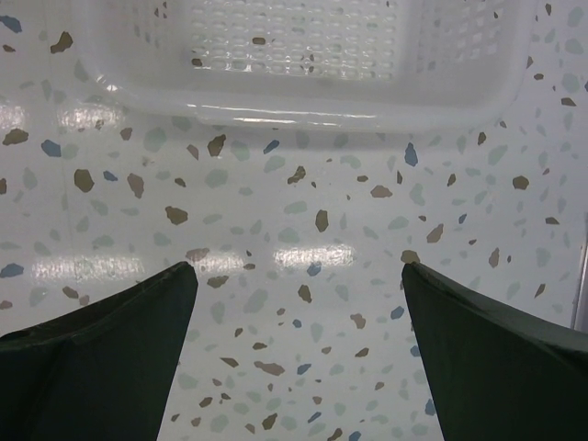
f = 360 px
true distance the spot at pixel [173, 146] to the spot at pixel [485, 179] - 29.3 cm.
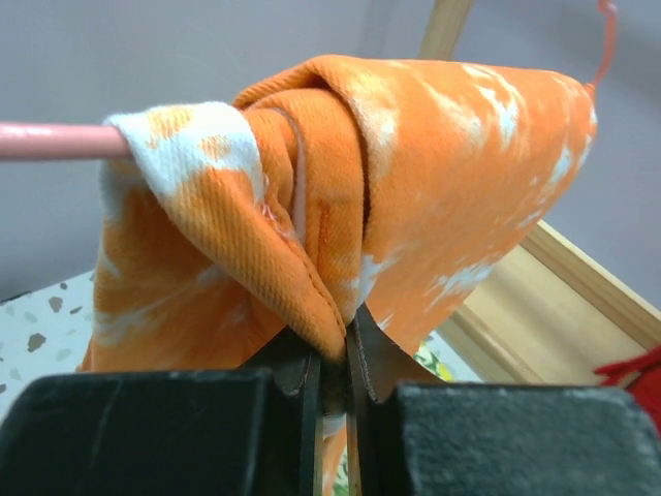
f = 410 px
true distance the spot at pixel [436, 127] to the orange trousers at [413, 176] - 1.5 cm.
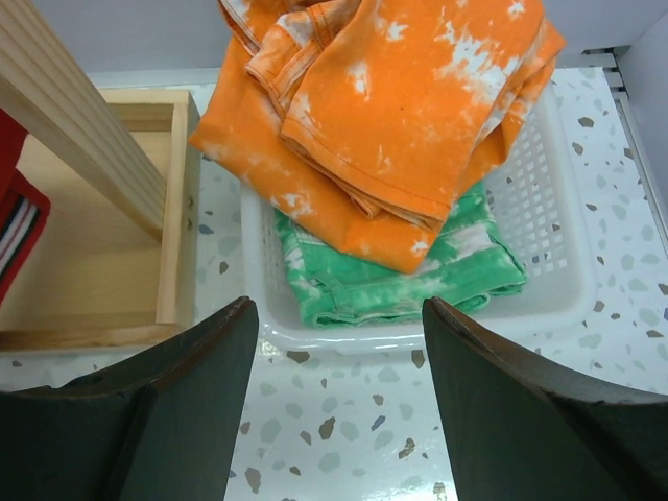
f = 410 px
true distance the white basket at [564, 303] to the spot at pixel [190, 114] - 36.7 cm.
